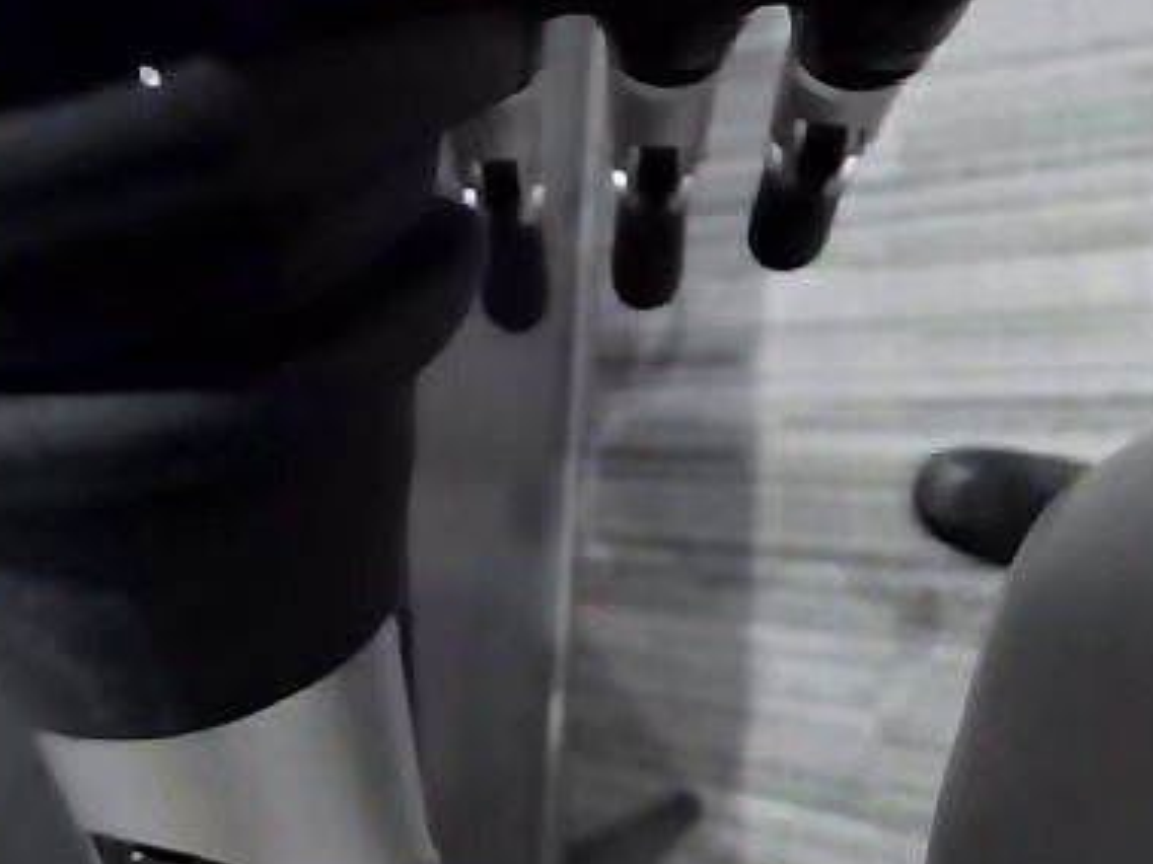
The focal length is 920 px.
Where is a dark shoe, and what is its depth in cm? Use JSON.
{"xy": [981, 497], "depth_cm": 53.3}
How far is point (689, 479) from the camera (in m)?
0.649
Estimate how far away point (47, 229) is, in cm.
4.7
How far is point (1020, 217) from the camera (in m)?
0.557
